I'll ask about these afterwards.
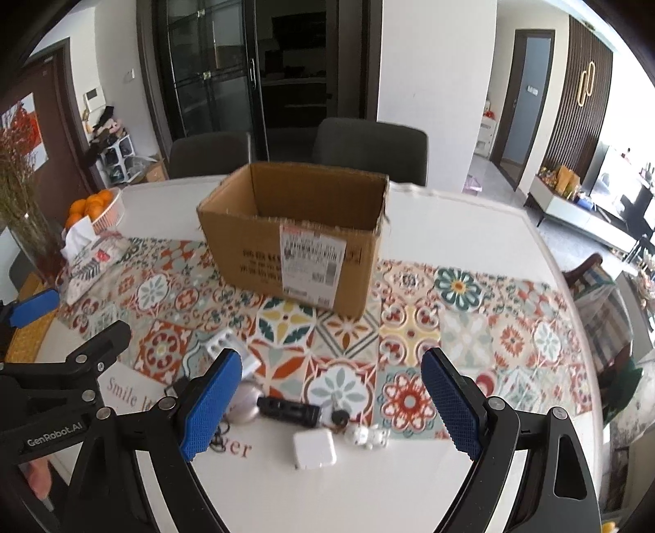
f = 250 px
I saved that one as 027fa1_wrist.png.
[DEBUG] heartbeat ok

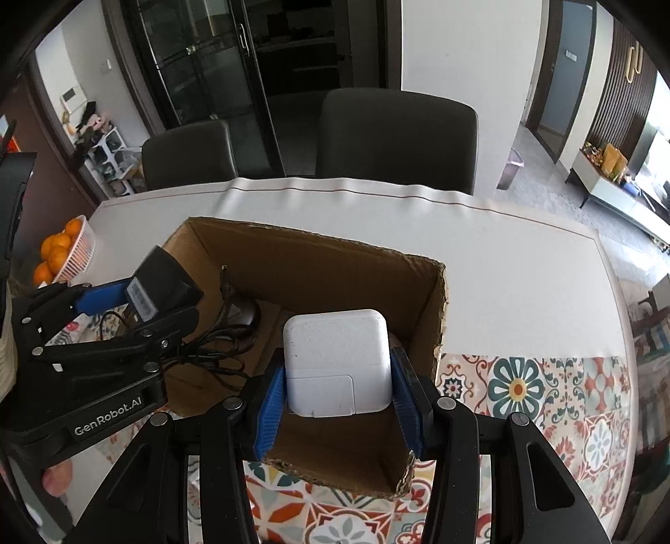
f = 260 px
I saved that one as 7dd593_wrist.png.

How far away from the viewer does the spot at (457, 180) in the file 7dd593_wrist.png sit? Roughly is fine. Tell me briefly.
The camera is 52 cm from the spot at (457, 180) in the file 7dd593_wrist.png.

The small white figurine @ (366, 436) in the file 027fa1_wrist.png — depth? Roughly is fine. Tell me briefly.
The depth is 24 cm.

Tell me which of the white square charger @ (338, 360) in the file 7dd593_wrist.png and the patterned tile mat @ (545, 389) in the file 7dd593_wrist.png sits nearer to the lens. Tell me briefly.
Going with the white square charger.

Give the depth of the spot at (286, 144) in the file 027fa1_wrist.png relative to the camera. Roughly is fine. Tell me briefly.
268 cm, roughly.

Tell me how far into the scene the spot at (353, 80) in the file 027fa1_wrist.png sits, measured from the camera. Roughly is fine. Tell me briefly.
117 cm.

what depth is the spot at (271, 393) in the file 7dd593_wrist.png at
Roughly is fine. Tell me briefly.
Maybe 8 cm.

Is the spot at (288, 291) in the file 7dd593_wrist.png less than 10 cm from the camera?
no

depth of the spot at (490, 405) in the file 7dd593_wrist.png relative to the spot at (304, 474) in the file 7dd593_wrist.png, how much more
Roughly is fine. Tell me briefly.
14 cm farther.

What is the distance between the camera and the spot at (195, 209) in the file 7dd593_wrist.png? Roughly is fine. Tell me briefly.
Maybe 46 cm.

